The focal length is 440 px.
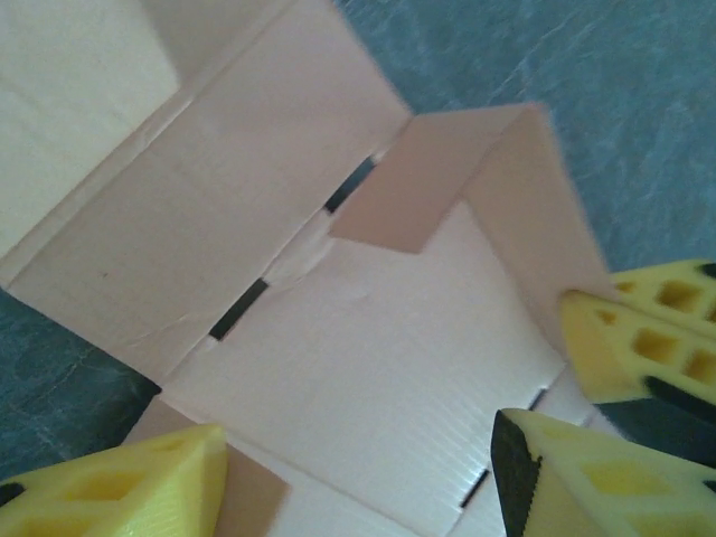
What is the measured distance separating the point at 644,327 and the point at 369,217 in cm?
9.4

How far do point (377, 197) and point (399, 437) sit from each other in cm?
9.4

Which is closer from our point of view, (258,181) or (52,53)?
(52,53)

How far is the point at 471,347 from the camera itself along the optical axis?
170 millimetres

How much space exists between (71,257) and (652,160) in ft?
1.140

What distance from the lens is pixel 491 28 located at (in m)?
0.196

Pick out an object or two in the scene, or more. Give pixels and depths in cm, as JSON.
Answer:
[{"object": "flat slotted panel", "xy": [368, 336], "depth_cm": 14.5}]

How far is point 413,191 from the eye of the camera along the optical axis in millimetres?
105

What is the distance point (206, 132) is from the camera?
4.21 inches

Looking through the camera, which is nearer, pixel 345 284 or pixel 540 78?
pixel 345 284

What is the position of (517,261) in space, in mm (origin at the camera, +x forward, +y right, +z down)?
(155, 58, -3)

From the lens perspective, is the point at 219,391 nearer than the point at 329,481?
Yes

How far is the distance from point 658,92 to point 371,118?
0.934ft

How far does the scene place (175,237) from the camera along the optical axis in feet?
0.357

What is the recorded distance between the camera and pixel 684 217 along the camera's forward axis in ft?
1.119

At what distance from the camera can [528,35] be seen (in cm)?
21.1

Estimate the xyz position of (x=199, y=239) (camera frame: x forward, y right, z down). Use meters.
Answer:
(0.112, -0.039, -0.008)

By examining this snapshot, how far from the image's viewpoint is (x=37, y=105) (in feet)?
0.300
